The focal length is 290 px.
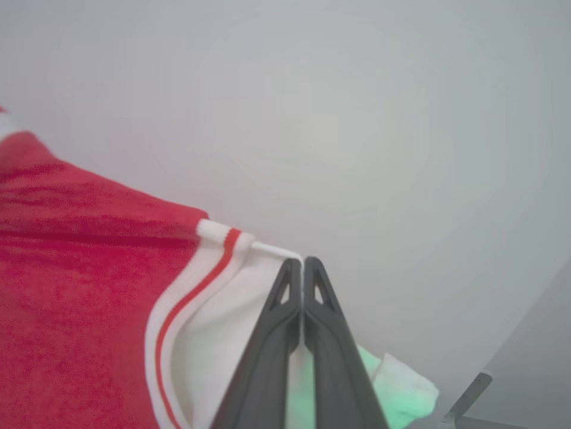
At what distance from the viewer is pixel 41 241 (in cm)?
17.7

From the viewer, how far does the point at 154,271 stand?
175mm

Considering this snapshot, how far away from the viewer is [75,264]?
17.9 cm

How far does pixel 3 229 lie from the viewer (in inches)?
6.88

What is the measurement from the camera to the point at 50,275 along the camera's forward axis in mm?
179

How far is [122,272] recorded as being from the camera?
17.8 cm

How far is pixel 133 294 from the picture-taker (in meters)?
0.176

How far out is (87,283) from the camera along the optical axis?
179 mm
